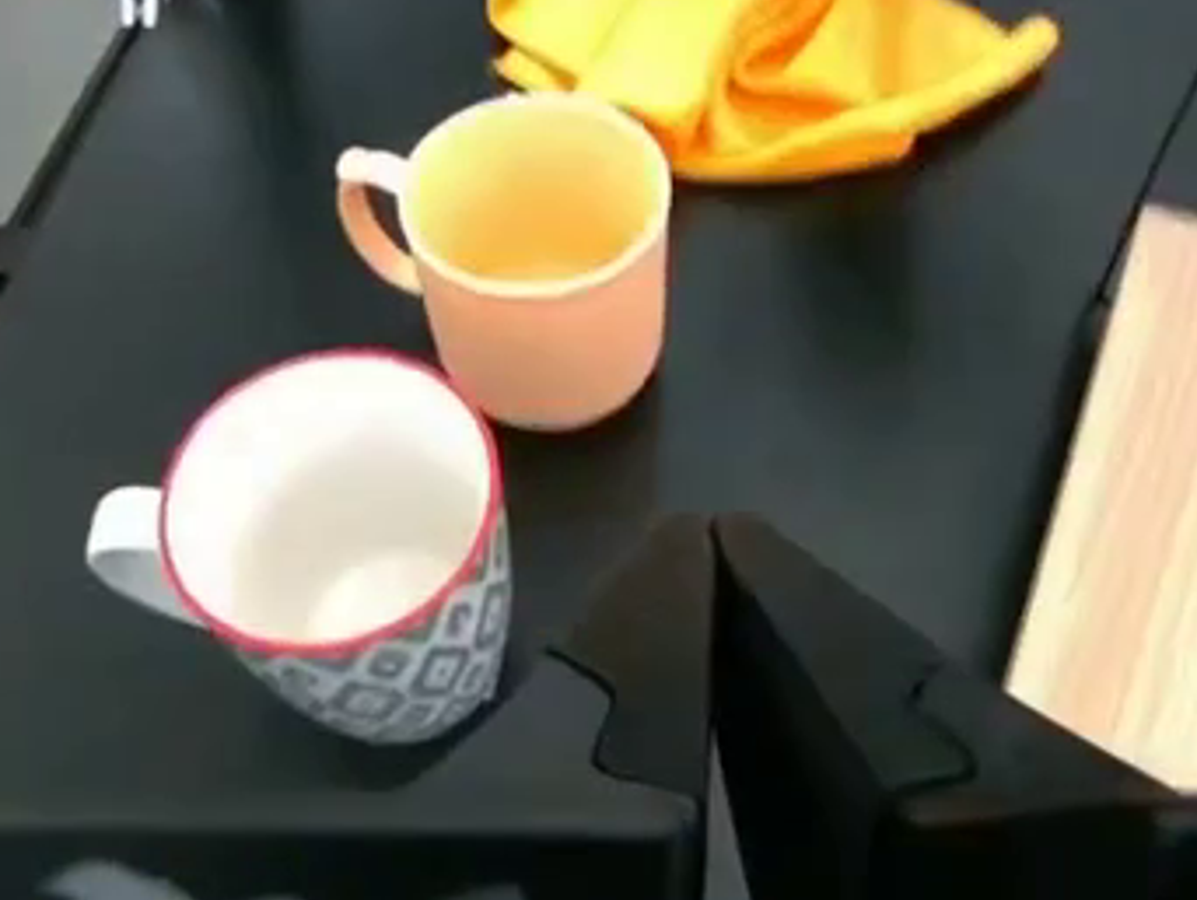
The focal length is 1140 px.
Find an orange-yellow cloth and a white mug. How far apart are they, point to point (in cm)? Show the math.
Orange-yellow cloth: pixel (764, 1), depth ≈ 50.1 cm
White mug: pixel (327, 551), depth ≈ 28.1 cm
Offset in the image plane ≈ 25.0 cm
Depth offset = 50.1 - 28.1 = 22.0 cm
Distance = √(offset in the image plane² + depth offset²) = √(25.0² + 22.0²) = 33.3 cm
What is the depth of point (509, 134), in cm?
38.3
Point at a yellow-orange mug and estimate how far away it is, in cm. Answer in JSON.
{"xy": [537, 253], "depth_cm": 41.4}
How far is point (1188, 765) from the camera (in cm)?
29.4
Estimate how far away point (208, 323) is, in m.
0.450
